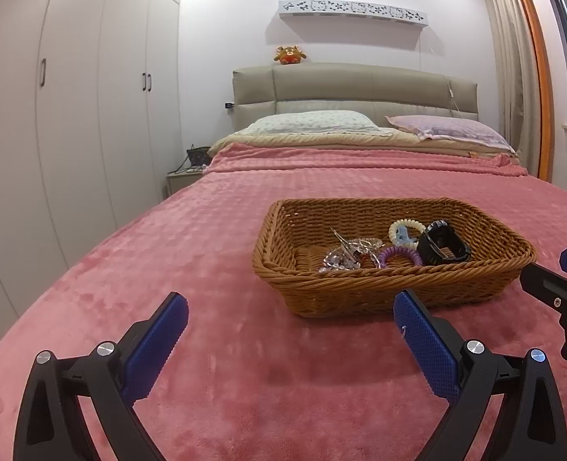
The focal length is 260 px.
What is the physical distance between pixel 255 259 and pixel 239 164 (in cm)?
87.8

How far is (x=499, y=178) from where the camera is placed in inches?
31.50

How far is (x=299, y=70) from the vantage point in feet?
4.932

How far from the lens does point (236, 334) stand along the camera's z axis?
0.207m

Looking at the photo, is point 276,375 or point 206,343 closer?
point 276,375

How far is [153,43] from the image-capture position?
1257 mm

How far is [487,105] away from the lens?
5.052 ft

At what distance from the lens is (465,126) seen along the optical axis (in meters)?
1.088

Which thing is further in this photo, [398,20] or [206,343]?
[398,20]

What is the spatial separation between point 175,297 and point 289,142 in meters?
1.108

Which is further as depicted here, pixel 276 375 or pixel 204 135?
pixel 204 135

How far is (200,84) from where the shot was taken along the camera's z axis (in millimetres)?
1722

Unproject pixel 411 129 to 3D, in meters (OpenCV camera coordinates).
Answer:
(0.658, -0.518, 1.144)

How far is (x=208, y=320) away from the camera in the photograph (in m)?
0.223

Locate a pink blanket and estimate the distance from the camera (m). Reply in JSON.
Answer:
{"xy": [250, 364], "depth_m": 0.177}

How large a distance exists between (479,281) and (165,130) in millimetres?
1938

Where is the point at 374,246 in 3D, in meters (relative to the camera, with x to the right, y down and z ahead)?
(0.100, 0.018, 0.272)

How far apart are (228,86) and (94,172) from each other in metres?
1.206

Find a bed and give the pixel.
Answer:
(333, 191)
